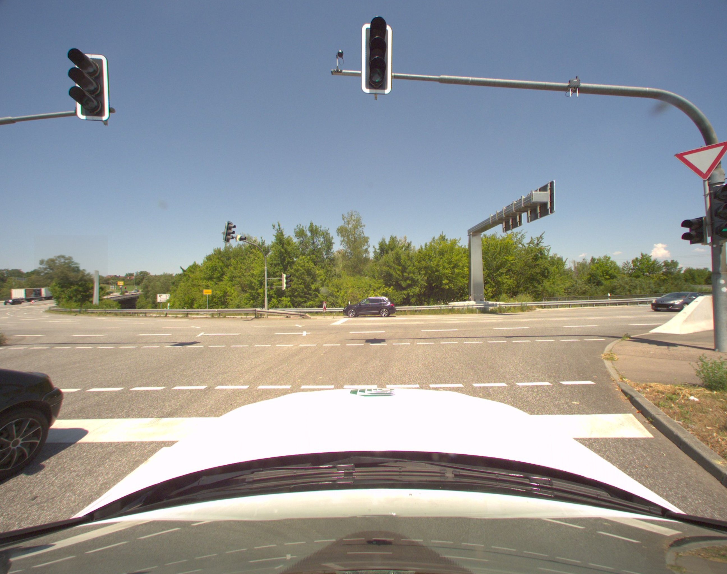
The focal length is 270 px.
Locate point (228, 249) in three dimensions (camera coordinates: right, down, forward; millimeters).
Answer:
(-21965, -5545, 42513)

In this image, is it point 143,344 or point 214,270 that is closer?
point 143,344

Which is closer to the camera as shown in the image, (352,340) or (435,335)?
(352,340)

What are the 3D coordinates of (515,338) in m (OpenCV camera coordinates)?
(4.45, 1.59, 8.25)

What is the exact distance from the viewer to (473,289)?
26.3 meters

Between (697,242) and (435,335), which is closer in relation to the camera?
(697,242)

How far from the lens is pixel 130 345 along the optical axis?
8.96 meters

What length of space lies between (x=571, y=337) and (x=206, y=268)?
44867 millimetres

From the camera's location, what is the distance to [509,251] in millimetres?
33667

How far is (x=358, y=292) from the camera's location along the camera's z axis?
27.8 metres

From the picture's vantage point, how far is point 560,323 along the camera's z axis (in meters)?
12.5

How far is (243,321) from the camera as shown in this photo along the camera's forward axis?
19.7 metres

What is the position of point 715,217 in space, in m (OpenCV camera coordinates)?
(7.20, -1.38, 5.64)

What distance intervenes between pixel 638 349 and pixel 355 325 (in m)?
10.5

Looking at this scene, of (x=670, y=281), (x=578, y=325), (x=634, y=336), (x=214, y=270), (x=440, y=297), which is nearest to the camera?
(x=634, y=336)

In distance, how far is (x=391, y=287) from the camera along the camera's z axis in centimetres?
2688

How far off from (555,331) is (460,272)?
17872mm

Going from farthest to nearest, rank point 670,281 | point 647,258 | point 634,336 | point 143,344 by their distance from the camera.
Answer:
point 647,258, point 670,281, point 143,344, point 634,336

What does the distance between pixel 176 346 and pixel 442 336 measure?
27.7 ft

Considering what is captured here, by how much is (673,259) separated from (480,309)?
79.5 m

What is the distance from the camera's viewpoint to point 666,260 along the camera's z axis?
227ft

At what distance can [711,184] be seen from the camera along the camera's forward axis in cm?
591

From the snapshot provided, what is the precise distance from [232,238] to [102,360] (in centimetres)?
1250
